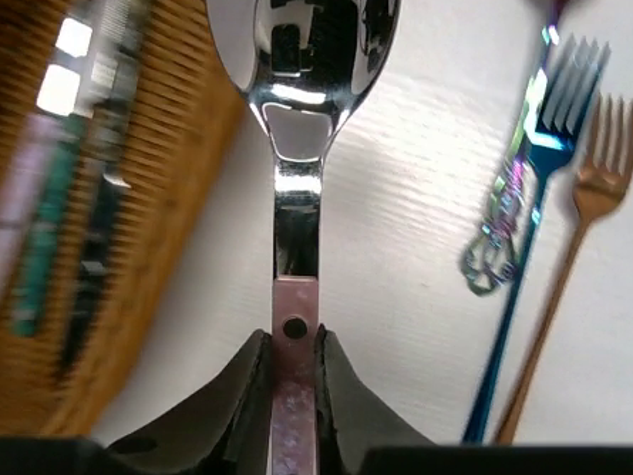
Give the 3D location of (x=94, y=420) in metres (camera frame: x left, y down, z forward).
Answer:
(0.096, 0.079, 0.234)

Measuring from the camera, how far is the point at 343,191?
0.920 feet

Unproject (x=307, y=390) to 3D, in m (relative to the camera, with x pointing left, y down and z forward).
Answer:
(0.002, 0.039, 0.139)

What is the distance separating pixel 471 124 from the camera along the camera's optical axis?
0.274m

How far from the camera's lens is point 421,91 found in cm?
27.7

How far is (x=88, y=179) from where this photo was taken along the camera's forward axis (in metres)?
0.281

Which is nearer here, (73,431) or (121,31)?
(73,431)

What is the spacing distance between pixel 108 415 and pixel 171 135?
0.496 feet

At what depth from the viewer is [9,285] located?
0.286m

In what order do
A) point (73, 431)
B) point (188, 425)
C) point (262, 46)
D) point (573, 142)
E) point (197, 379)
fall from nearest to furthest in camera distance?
1. point (188, 425)
2. point (262, 46)
3. point (73, 431)
4. point (573, 142)
5. point (197, 379)

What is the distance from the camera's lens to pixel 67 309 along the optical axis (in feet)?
0.924

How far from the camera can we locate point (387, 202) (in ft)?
0.912

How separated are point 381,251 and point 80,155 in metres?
0.157

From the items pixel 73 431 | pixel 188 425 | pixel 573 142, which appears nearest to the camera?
pixel 188 425

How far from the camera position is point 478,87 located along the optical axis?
27.4 cm

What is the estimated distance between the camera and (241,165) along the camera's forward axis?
0.286 metres

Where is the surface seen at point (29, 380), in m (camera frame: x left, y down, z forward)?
(0.151, 0.075, 0.286)

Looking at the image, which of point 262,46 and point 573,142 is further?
point 573,142

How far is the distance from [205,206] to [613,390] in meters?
0.222

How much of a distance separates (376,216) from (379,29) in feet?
0.524

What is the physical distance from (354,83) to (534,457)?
0.353 ft

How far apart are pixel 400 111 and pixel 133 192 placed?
138mm

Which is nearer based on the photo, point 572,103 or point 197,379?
point 572,103
